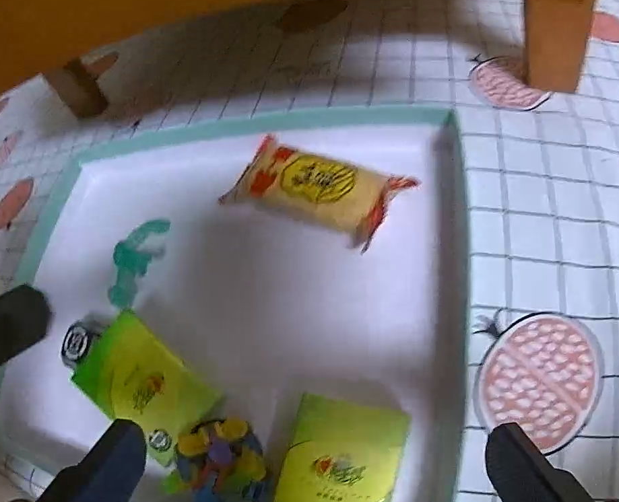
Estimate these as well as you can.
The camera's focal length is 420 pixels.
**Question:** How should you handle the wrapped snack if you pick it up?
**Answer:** Gently, without crushing it

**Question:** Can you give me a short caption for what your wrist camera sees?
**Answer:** Small items in a white tray

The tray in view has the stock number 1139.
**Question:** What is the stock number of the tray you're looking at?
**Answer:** The tray's stock number is 1139.

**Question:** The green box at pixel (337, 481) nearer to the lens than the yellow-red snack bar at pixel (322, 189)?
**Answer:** yes

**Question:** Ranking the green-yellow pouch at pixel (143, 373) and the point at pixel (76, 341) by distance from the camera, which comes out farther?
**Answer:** Farther: the point at pixel (76, 341)

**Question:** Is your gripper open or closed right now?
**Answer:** My gripper looks open, with its dark fingertips set wide apart.

